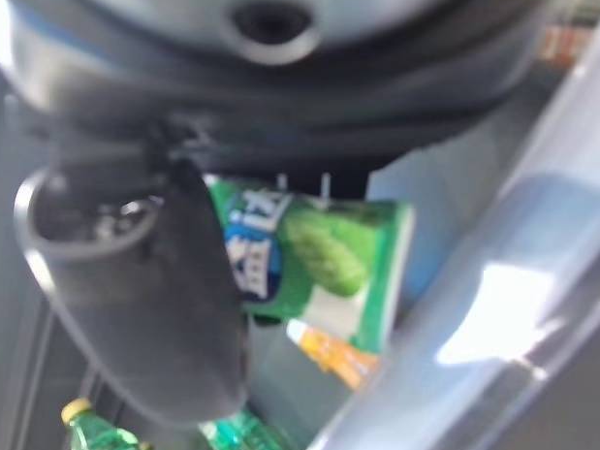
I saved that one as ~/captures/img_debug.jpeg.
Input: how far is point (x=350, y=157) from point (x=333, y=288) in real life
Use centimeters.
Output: roughly 3.8 cm
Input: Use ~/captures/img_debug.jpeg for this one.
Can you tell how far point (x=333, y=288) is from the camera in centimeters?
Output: roughly 8.3 cm
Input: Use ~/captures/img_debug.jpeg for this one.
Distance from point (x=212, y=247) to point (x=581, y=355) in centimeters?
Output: roughly 20.7 cm
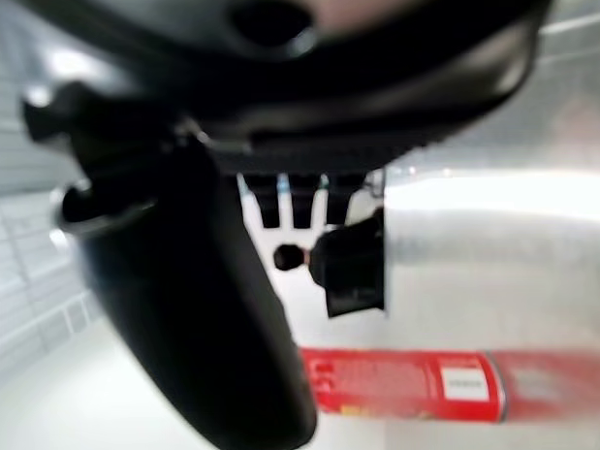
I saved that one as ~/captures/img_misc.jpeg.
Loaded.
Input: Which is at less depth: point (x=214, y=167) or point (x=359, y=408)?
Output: point (x=214, y=167)
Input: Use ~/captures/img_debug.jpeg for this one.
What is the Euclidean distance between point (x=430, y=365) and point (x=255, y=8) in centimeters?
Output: roughly 10.5 cm
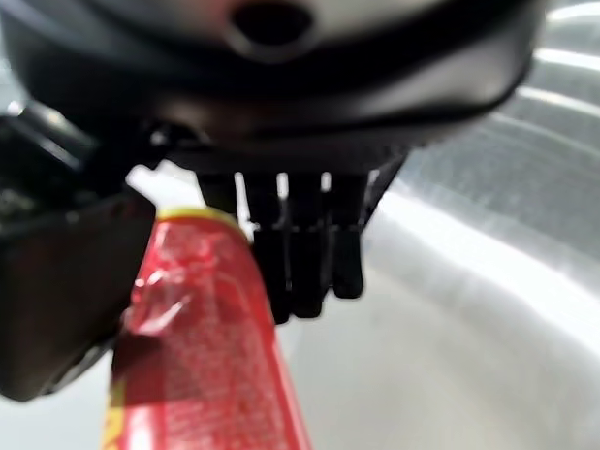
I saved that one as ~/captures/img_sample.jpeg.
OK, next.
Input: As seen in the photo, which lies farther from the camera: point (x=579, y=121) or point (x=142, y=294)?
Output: point (x=579, y=121)
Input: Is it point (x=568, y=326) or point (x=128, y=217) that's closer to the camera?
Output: point (x=128, y=217)
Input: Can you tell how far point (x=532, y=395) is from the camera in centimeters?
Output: roughly 18.7 cm
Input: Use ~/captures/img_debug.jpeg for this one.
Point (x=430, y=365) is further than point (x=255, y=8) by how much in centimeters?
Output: roughly 5.5 cm
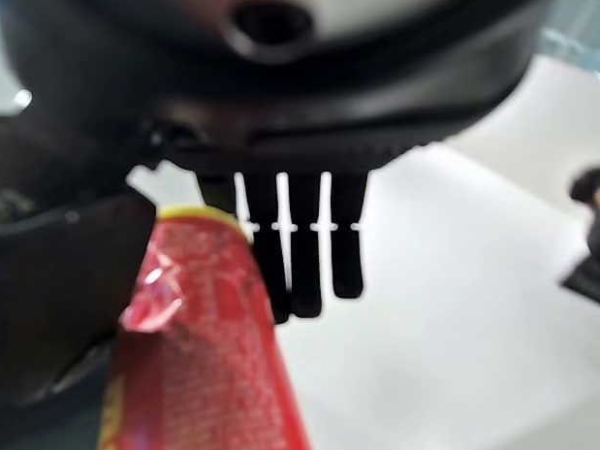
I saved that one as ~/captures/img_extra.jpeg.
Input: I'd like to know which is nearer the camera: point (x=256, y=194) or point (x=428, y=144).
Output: point (x=428, y=144)
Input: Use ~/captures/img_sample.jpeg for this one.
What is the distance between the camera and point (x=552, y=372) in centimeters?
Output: roughly 19.0 cm
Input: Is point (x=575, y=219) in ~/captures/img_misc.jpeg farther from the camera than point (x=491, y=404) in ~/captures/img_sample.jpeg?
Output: no
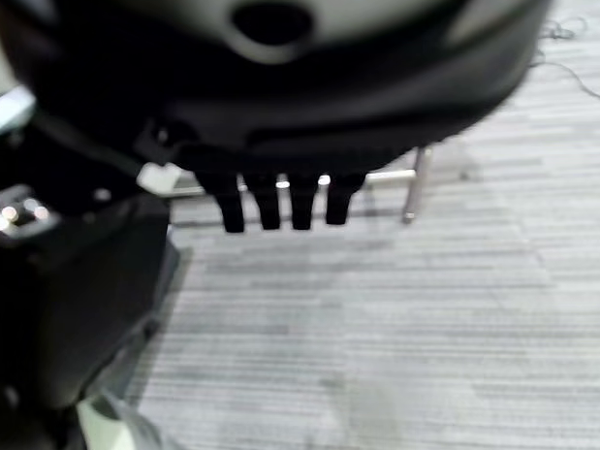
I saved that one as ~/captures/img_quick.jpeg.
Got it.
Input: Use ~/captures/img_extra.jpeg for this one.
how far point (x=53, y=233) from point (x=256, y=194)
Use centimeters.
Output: roughly 6.2 cm
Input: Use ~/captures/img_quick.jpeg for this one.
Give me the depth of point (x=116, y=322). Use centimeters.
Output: roughly 8.2 cm
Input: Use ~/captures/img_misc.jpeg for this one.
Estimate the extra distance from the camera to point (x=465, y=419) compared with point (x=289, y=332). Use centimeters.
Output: roughly 15.1 cm
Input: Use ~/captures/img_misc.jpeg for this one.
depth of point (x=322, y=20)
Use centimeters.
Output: roughly 4.3 cm
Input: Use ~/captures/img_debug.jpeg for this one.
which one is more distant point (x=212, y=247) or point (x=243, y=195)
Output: point (x=243, y=195)
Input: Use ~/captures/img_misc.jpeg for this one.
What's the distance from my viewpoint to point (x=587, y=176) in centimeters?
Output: roughly 14.4 cm
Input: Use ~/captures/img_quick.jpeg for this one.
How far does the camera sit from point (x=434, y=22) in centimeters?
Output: roughly 4.4 cm
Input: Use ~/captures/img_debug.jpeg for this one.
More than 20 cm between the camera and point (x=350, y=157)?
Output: no
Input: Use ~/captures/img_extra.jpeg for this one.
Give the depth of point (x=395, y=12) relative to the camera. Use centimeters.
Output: roughly 5.1 cm
